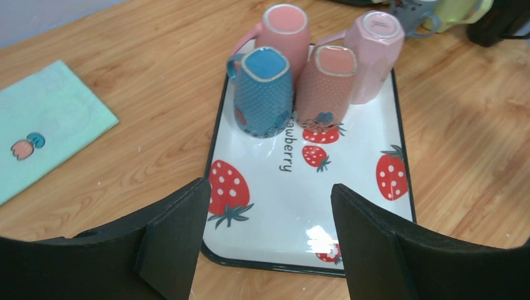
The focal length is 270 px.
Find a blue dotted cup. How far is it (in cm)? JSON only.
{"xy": [262, 77], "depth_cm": 29.8}
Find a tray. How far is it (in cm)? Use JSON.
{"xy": [271, 234], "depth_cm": 32.5}
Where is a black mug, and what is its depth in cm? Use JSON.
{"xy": [495, 28], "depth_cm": 45.9}
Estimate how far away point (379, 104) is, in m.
0.421
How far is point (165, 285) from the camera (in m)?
0.093
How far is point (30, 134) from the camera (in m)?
0.357
